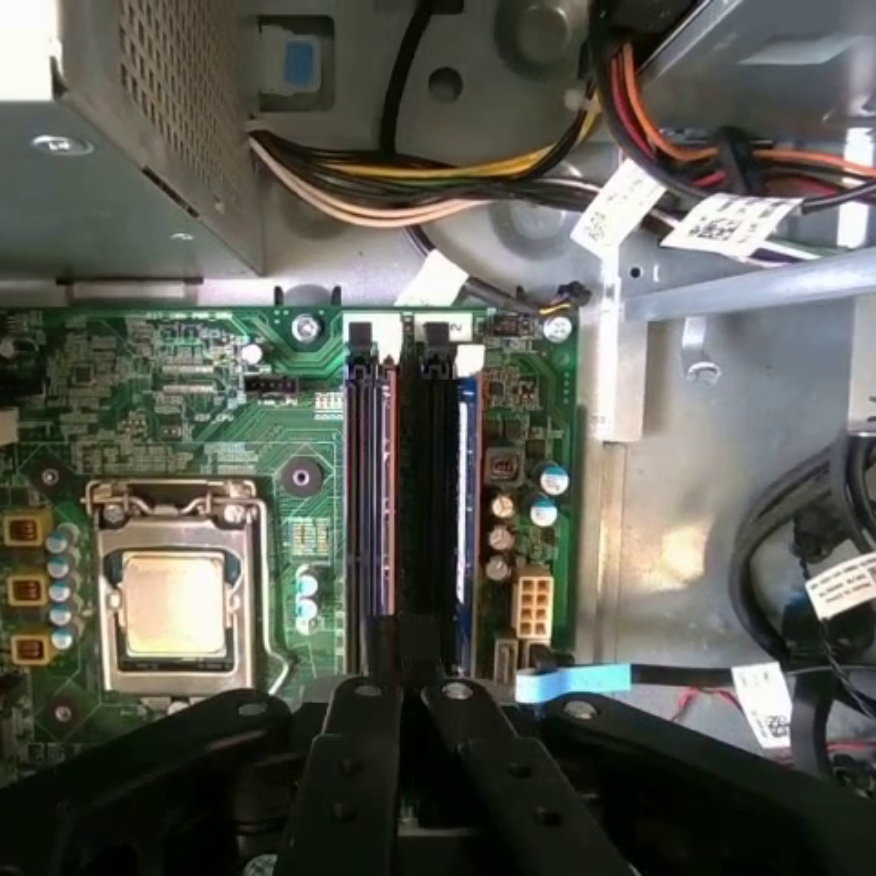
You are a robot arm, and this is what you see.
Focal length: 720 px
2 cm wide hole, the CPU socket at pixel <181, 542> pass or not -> no
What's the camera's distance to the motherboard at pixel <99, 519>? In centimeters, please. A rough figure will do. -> It's 21 cm away.
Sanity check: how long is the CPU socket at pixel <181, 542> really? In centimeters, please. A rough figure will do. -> Best guess, 7 cm.
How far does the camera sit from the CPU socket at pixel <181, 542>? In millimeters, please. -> That's 212 mm.
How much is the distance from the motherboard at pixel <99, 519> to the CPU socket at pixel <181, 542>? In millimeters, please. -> It comes to 26 mm.
